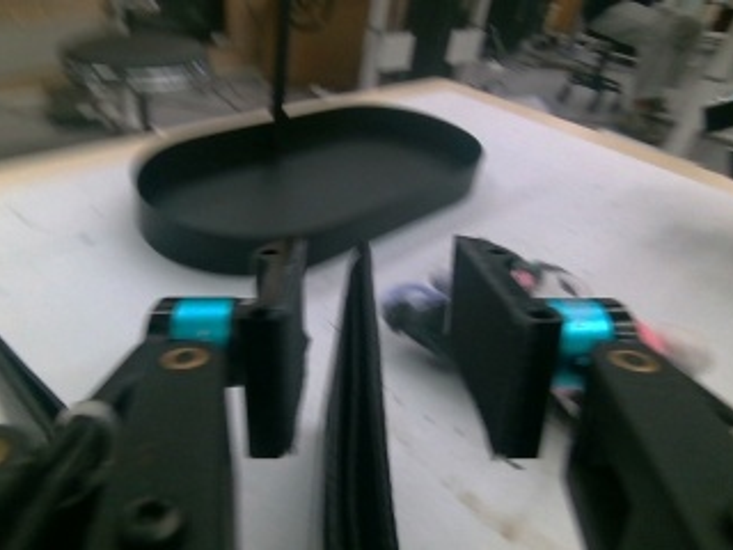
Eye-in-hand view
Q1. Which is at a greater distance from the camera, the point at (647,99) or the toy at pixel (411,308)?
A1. the point at (647,99)

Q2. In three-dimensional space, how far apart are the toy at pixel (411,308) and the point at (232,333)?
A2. They're about 0.170 meters apart.

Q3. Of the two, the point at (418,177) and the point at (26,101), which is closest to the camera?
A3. Going with the point at (418,177).

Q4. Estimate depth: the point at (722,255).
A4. Depth: 0.399 meters.

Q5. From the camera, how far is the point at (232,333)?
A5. 0.084 meters from the camera.

